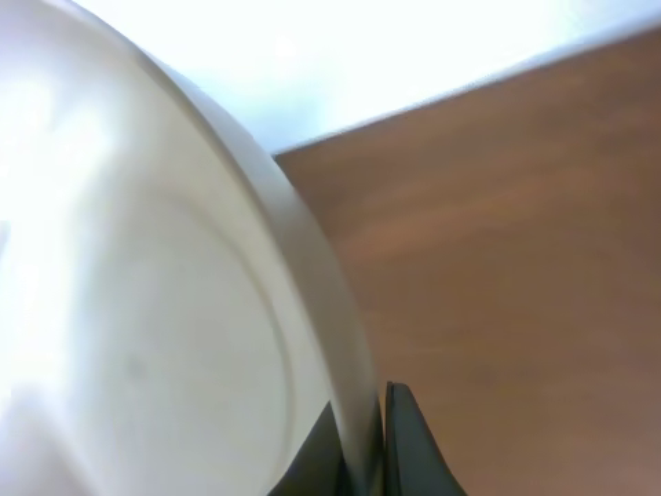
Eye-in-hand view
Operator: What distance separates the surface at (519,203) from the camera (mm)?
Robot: Close to 358 mm.
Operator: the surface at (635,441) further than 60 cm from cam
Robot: nope
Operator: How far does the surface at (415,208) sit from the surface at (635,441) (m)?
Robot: Roughly 0.237 m in a straight line.
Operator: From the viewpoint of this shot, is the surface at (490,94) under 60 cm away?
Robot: yep
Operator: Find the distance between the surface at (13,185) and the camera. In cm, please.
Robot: That's 14.0 cm.
